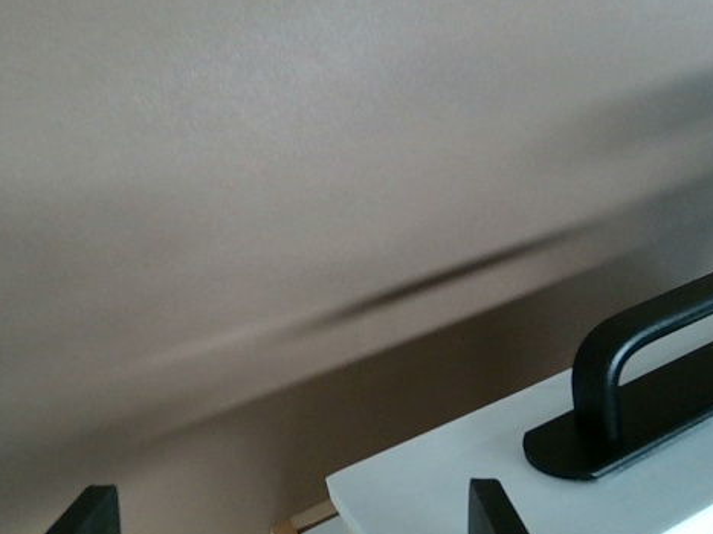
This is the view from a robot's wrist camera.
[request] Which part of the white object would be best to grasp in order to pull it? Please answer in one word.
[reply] Handle
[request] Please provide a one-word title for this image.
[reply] Handle
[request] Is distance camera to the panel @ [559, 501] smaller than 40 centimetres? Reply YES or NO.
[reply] YES
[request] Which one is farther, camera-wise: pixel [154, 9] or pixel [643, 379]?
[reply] Pixel [154, 9], by depth.
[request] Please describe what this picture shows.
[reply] The picture shows a white surface with a black handle mounted on it, in front of a smooth beige-brown background, with the dark tips of a gripper at the lower edge.
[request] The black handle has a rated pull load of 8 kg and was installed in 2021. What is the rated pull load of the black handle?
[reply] The rated pull load of the black handle is 8 kg.
